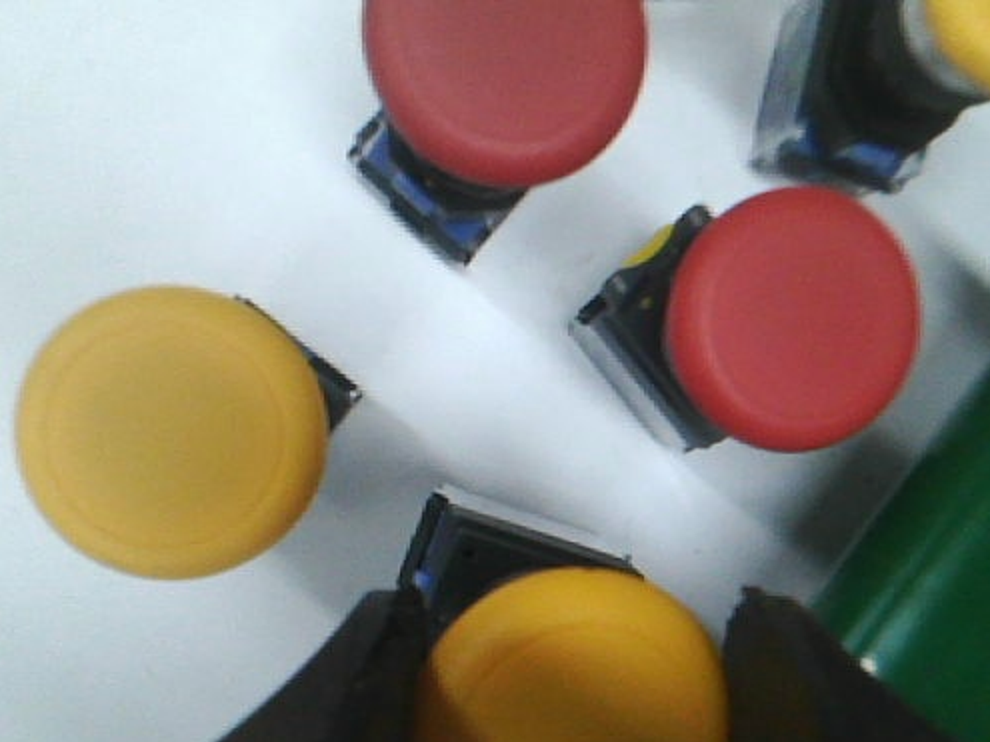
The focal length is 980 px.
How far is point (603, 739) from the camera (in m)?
0.114
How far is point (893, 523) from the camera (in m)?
0.163
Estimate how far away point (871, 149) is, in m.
0.191
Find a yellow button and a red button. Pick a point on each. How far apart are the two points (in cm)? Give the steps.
Yellow button: pixel (171, 409), depth ≈ 12.7 cm
Red button: pixel (795, 309), depth ≈ 14.3 cm
Difference across the image ≈ 8.5 cm
Depth difference = 14.3 - 12.7 = 1.6 cm
Distance = √(difference across the image² + depth difference²) = √(8.5² + 1.6²) = 8.6 cm
